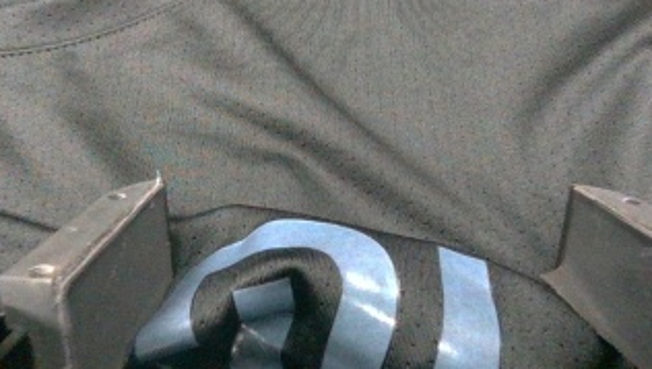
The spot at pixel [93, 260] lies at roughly 2.7 inches from the camera.
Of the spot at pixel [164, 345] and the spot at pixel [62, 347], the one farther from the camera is the spot at pixel [164, 345].
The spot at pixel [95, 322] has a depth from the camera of 2.7 inches.
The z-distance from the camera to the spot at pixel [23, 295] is 2.4 inches.
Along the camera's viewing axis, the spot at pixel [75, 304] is 2.5 inches out.
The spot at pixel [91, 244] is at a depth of 2.7 inches.
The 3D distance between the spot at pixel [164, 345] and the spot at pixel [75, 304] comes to 1.0 inches.
